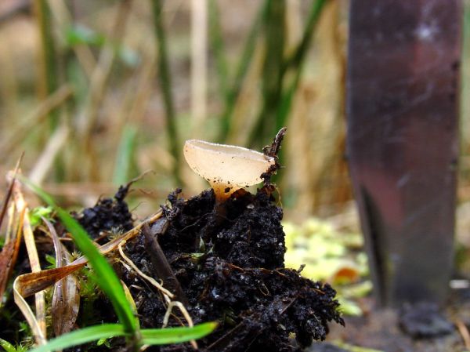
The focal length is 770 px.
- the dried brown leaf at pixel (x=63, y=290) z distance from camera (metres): 0.12
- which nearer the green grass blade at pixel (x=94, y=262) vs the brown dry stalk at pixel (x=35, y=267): green grass blade
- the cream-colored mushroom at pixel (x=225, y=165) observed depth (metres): 0.11
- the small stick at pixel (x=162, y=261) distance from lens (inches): 4
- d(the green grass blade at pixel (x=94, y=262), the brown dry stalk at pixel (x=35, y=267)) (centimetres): 3
